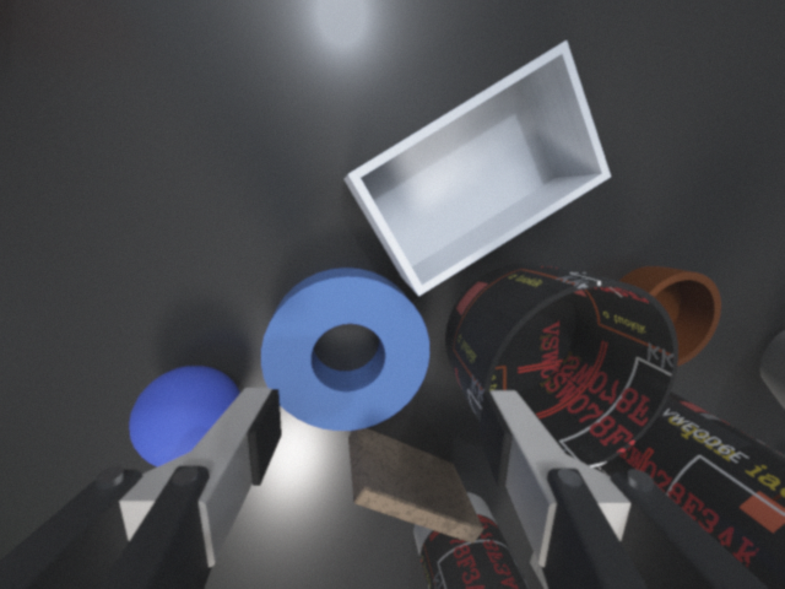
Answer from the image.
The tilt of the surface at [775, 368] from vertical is 33 degrees.
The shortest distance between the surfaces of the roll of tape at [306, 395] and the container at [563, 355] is 1 cm.
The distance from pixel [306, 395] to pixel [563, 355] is 14 cm.
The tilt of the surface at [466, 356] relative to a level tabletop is 87 degrees.
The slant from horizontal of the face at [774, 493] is 90 degrees.
